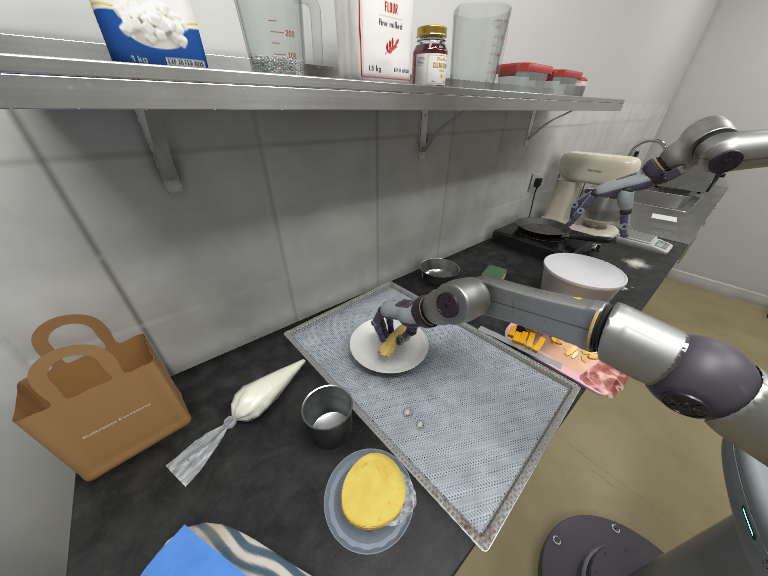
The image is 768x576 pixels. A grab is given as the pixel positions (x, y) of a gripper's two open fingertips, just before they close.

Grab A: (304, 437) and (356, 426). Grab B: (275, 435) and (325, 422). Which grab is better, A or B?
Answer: A

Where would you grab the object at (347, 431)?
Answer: [[304, 439], [356, 426]]

